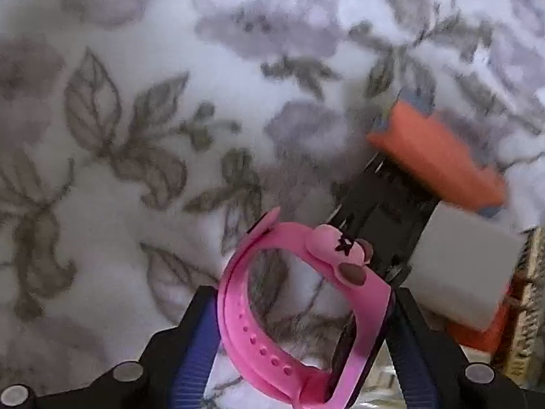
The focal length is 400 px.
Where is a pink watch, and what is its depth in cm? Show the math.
Pixel: (267, 368)
Opposite edges: (226, 267), (375, 355)
Span in the image = √((375 − 226)² + (355 − 267)²) = 173 px
True span ≈ 5.0 cm
Distance = focal length × true span ÷ span in the image = 400 × 5.0 ÷ 173 = 11.6 cm
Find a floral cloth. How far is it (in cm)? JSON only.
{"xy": [90, 29], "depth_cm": 16.1}
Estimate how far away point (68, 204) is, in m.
0.14
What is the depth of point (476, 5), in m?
0.25
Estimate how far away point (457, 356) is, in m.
0.08
